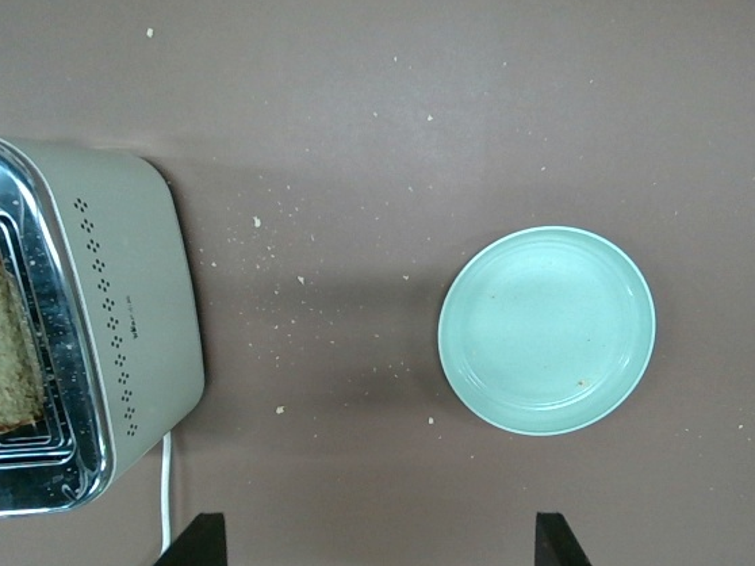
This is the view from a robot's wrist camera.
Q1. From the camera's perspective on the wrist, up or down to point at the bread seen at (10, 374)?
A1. Should be up.

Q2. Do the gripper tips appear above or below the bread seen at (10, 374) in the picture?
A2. In the picture, the gripper tips are below the bread seen at (10, 374).

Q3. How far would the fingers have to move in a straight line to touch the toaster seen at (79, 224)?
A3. 11.5 in, roughly.

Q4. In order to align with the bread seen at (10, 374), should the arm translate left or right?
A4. left

